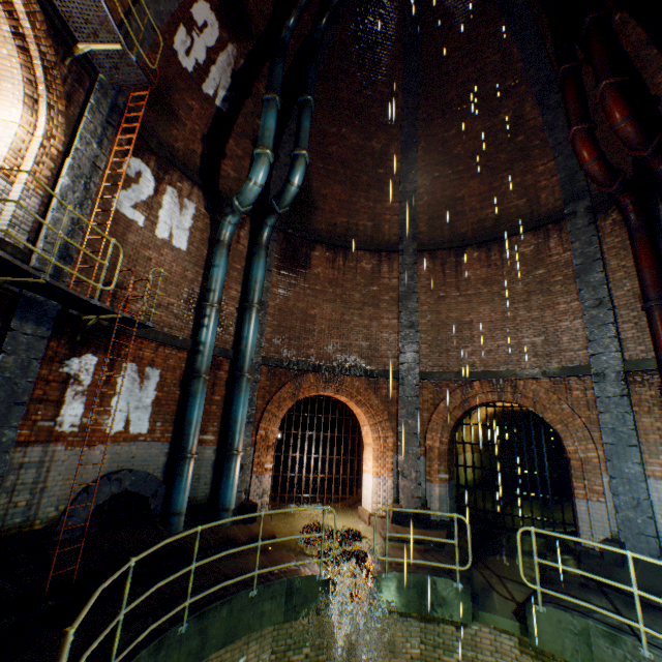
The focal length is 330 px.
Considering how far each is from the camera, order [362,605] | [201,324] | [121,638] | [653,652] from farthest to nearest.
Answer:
[201,324]
[362,605]
[653,652]
[121,638]

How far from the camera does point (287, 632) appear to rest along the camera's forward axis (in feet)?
21.2

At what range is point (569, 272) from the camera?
10055 mm

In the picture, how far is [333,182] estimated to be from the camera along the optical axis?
13250 millimetres

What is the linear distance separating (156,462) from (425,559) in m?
6.89

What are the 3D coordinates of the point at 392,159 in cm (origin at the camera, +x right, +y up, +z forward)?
(248, 691, 1336)

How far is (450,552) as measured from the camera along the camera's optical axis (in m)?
8.47

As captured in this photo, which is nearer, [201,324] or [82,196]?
[82,196]

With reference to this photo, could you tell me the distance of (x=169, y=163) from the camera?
9.29 meters

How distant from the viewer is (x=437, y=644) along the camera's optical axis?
6.79 meters

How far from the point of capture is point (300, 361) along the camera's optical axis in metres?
11.2

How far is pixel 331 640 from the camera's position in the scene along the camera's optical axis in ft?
22.1

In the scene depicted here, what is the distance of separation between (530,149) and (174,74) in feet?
37.7

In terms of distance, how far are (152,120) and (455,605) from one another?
44.1 feet

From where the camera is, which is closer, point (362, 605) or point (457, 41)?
point (362, 605)

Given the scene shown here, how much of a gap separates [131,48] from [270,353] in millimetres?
8498

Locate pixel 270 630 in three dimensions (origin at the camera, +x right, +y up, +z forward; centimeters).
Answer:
(-115, -571, 632)

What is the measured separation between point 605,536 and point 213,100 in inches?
637

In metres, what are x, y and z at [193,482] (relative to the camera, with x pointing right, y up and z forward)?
(-3.63, -4.02, 8.77)

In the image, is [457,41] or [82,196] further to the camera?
[457,41]

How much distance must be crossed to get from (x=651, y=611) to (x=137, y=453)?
35.2 ft

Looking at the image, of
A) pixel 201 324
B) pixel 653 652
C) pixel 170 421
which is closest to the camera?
pixel 653 652

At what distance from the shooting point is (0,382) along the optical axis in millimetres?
5371
